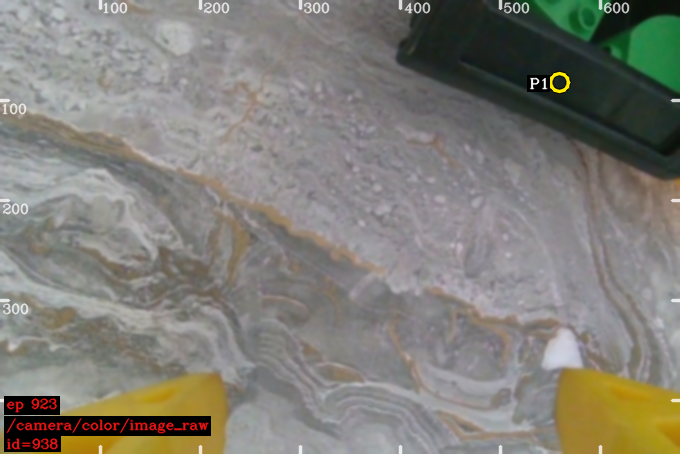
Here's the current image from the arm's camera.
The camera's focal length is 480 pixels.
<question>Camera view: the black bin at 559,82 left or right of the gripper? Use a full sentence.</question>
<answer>To grasp the black bin at 559,82, the jaws have to slide right.</answer>
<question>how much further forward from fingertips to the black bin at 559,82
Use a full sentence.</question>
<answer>The forward offset of the black bin at 559,82 from the gripper's fingertips along the approach axis is 0.087 m.</answer>
